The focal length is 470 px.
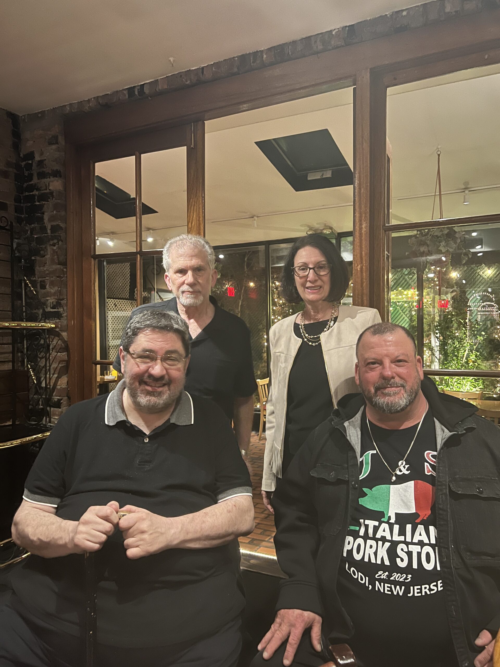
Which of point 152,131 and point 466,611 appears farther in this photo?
point 152,131

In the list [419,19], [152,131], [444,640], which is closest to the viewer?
[444,640]

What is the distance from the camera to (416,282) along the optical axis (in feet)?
6.68

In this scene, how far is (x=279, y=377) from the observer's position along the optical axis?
1941mm

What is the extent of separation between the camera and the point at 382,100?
6.85 feet

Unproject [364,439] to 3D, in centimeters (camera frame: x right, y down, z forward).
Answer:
(39, 36, 162)

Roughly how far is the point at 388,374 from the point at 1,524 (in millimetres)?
2210

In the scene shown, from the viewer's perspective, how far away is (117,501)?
1.53 metres

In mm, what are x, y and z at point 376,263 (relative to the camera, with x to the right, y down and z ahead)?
(565, -310, 2111)

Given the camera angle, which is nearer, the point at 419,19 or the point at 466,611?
the point at 466,611

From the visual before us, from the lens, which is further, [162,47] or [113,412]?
[162,47]

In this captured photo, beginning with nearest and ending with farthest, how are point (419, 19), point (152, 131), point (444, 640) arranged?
point (444, 640)
point (419, 19)
point (152, 131)

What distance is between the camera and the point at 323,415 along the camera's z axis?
1849mm

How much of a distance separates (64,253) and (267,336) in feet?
5.00

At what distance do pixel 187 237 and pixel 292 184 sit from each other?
597mm

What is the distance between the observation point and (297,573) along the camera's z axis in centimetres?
159

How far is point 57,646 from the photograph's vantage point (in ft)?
4.76

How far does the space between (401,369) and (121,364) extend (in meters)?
0.94

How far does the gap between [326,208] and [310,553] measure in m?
1.41

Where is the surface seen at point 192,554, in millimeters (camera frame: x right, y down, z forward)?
(-179, 692, 1486)

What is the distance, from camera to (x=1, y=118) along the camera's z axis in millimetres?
2873

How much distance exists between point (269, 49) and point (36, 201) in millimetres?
1661

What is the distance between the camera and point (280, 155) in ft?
7.61
